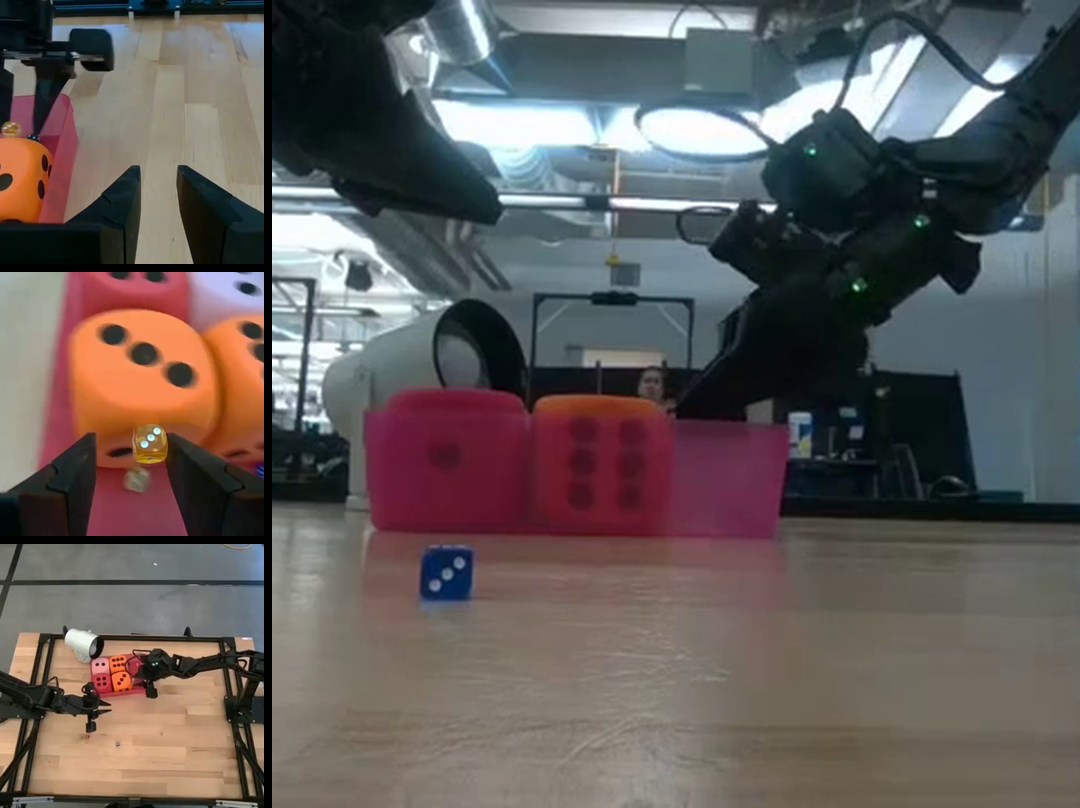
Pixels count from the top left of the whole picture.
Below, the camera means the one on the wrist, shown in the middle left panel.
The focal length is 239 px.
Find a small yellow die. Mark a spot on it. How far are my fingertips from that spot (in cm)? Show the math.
Where the fingertips would meet: pixel (133, 444), depth ≈ 10.9 cm
Small yellow die: pixel (149, 444), depth ≈ 10.1 cm
Ahead = object depth - fingertip depth = 10.1 - 10.9 = -0.8 cm
Right of the fingertips ≈ 0.6 cm
Down from the fingertips ≈ -0.1 cm
Distance = √(ahead² + right² + down²) = √((-0.8)² + 0.6² + (-0.1)²) = 1.0 cm
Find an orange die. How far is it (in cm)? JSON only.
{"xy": [134, 382], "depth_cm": 11.7}
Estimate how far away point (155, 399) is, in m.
0.115
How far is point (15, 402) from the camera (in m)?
0.197
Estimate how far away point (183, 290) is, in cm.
17.1
